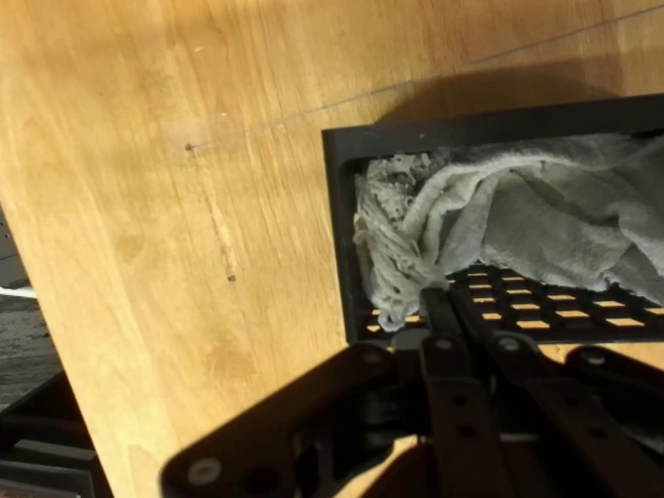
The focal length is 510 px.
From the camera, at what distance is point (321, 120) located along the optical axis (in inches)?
11.77

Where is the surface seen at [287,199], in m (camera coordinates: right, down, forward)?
(-0.027, -0.031, 0.316)

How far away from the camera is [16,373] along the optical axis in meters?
1.541

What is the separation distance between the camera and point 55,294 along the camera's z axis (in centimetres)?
37.0

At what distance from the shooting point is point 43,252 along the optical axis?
1.191ft

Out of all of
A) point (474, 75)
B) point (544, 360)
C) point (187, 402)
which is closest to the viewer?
point (544, 360)

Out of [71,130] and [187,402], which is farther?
[187,402]

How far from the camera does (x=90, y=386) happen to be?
0.384 m

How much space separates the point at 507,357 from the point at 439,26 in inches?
8.33

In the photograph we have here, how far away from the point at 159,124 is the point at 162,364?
0.545 feet

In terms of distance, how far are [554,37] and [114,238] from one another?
296mm

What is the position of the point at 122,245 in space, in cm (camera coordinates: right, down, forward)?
(-14.1, -0.2, 34.9)

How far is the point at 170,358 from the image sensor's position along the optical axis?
0.364 meters

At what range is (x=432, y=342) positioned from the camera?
125mm

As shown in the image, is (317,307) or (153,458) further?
(153,458)

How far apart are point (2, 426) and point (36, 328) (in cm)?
44.7

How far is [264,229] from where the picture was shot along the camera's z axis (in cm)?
32.5

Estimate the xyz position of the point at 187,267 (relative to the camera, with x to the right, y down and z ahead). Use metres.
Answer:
(-0.096, 0.012, 0.343)

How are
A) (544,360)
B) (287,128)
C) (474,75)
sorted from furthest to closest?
1. (287,128)
2. (474,75)
3. (544,360)

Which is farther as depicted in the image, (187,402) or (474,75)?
(187,402)

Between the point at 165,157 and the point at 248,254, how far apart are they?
0.263 feet

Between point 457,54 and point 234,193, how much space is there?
0.509 ft

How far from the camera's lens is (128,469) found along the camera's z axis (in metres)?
0.397
